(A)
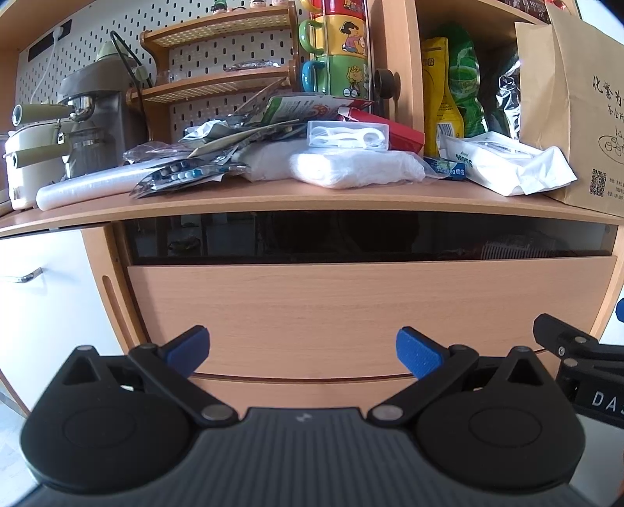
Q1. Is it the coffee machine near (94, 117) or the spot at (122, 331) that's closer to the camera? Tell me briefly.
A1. Should be the spot at (122, 331).

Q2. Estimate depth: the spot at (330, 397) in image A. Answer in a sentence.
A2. I'd estimate 351 millimeters.

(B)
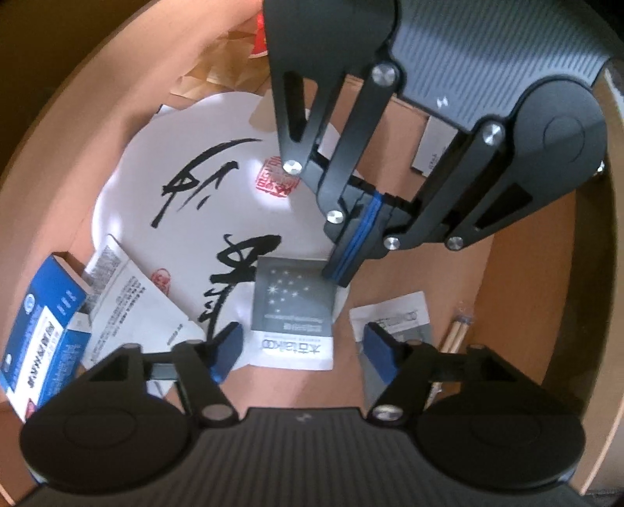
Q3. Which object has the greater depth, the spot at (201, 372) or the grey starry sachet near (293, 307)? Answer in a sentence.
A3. The grey starry sachet near (293, 307) is further.

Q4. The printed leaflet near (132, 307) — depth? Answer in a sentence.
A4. I'd estimate 178 millimeters.

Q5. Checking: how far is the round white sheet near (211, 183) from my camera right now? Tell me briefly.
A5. About 200 millimeters from the camera.

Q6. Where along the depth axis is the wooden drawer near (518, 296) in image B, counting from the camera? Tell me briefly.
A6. 131 millimeters or so.

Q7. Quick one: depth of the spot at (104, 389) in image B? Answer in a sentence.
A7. Its depth is about 58 millimeters.

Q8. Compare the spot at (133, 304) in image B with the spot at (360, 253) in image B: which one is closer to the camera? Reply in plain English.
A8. The spot at (360, 253) in image B, by the look of it.

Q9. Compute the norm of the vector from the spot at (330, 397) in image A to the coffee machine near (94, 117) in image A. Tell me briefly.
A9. Roughly 611 millimeters in a straight line.

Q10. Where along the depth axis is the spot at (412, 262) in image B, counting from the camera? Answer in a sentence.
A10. I'd say 187 millimeters.

